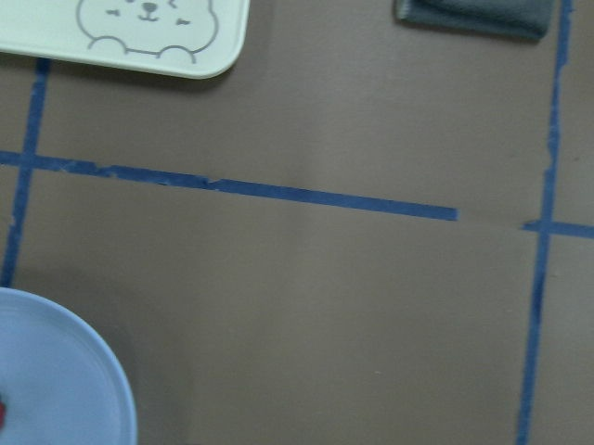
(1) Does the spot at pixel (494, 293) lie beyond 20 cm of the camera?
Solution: Yep
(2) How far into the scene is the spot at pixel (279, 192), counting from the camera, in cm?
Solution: 32.5 cm
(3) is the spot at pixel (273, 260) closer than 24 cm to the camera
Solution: Nope
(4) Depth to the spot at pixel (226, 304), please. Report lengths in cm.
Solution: 31.8 cm
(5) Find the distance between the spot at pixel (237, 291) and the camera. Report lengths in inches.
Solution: 12.6 in
